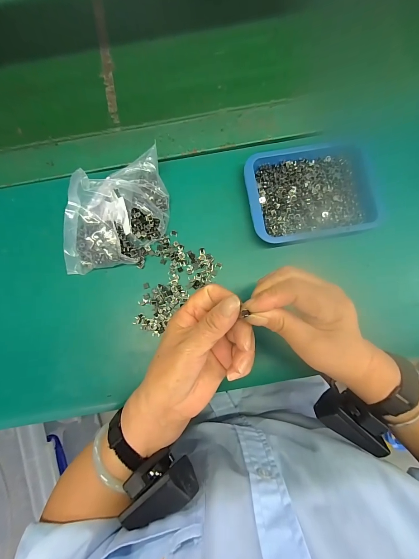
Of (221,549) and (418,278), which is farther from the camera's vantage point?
(418,278)

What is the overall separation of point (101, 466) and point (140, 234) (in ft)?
0.802

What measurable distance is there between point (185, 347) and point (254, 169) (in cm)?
24.7

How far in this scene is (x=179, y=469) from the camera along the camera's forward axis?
0.219 metres

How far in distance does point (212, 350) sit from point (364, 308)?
8.37 inches

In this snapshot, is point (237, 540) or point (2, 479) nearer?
point (237, 540)

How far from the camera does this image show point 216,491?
0.693 ft

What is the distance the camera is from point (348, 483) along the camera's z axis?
0.217 metres

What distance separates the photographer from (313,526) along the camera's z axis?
7.50 inches

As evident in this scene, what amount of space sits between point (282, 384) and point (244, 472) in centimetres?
22.2

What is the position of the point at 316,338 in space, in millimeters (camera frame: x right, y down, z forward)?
(85, 47, 212)

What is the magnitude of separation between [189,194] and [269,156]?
11.3cm

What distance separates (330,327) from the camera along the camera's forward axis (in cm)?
20.4

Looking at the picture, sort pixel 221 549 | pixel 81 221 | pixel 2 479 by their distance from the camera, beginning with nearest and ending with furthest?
pixel 221 549
pixel 81 221
pixel 2 479

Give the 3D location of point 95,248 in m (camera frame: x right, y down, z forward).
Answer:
(-0.135, -0.037, 0.314)

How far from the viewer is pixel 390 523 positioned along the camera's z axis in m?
0.184

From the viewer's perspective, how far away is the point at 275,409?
0.383 meters

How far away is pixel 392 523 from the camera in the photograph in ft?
0.605

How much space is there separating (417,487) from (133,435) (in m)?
0.236

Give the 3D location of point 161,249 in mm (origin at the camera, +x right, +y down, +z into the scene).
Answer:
(-60, -38, 336)

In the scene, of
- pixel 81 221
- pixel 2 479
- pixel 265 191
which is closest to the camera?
pixel 81 221

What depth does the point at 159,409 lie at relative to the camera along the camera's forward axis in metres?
0.222

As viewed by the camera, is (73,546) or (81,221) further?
(81,221)
